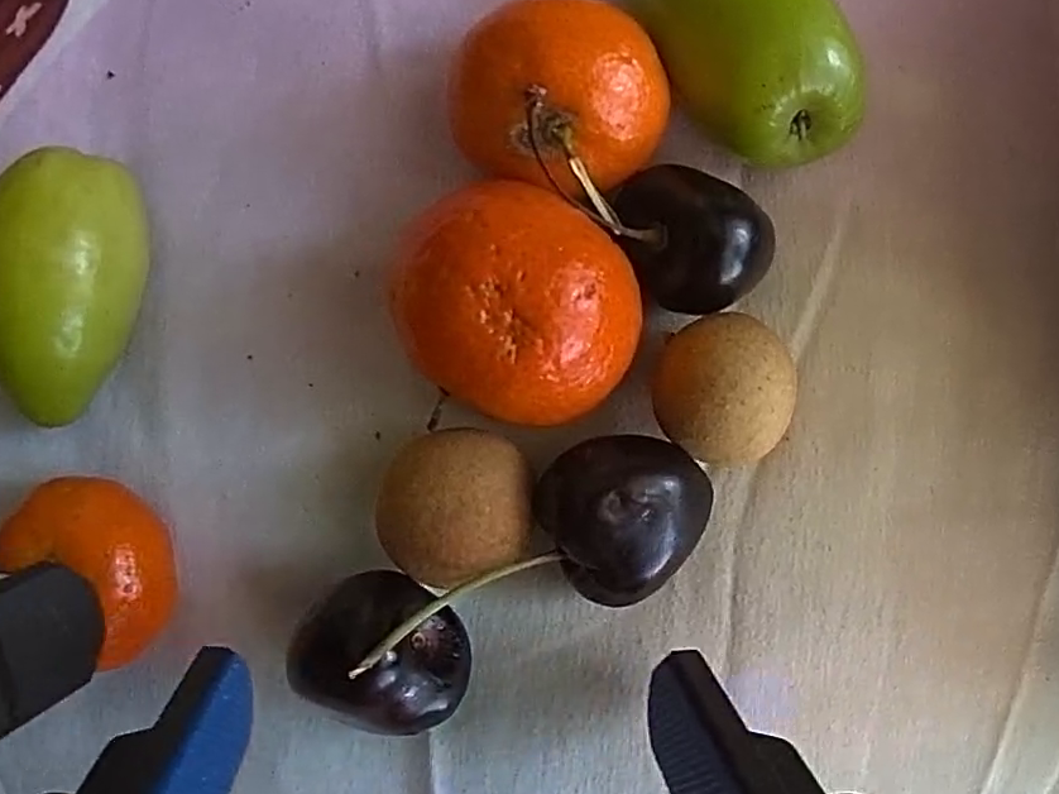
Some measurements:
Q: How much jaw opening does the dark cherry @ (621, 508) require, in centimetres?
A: Roughly 2.6 cm.
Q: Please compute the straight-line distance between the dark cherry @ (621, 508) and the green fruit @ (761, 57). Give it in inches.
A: I'd say 3.0 in.
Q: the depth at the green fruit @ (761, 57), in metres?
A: Roughly 0.107 m.
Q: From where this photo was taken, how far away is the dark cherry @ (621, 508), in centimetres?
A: Its depth is about 11.6 cm.
